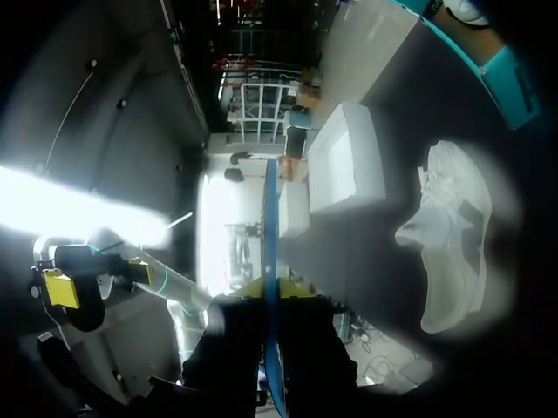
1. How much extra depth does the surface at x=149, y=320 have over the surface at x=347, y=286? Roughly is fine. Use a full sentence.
From the camera, the surface at x=149, y=320 is more distant than the surface at x=347, y=286 by 2.0 m.
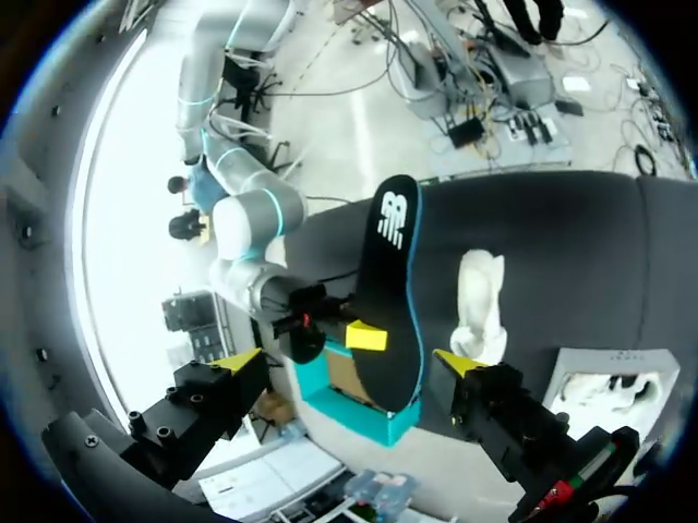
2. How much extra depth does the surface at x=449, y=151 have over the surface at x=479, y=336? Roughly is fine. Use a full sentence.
From the camera, the surface at x=449, y=151 is more distant than the surface at x=479, y=336 by 0.7 m.
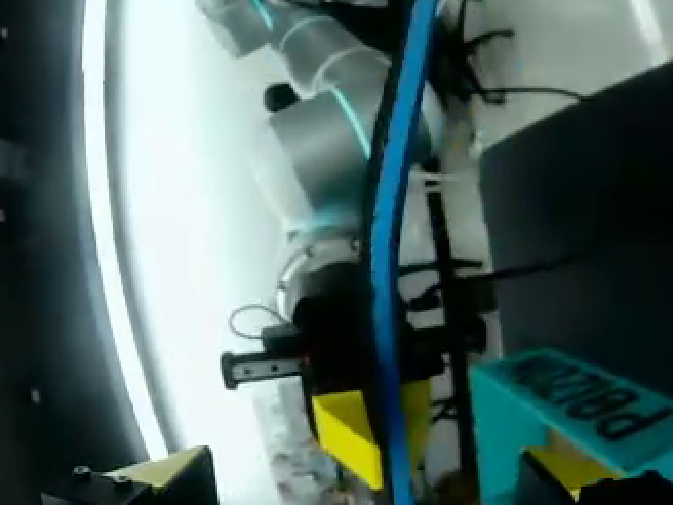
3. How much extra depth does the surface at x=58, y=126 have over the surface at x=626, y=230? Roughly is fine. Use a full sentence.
From the camera, the surface at x=58, y=126 is more distant than the surface at x=626, y=230 by 2.2 m.
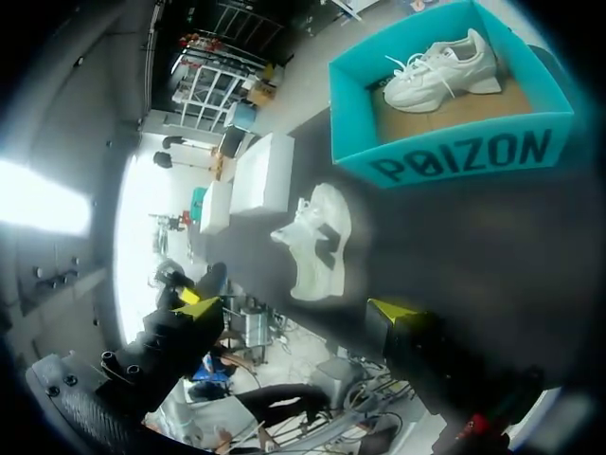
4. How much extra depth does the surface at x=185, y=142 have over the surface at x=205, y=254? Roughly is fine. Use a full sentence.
From the camera, the surface at x=185, y=142 is more distant than the surface at x=205, y=254 by 2.1 m.
